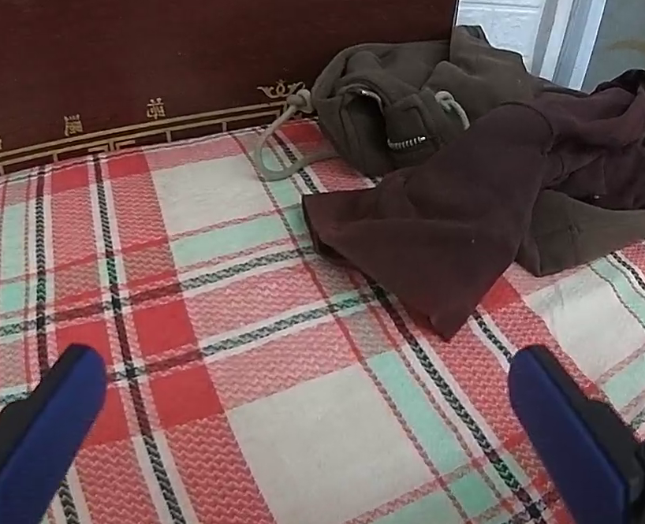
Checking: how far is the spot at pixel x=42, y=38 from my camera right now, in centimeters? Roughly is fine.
29 cm

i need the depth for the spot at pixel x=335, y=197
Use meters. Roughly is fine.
0.33 m

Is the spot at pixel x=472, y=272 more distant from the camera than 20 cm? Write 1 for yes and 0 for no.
1

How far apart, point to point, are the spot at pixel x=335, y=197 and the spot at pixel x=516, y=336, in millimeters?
152 mm

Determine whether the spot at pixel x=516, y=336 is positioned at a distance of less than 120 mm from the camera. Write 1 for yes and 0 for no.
0

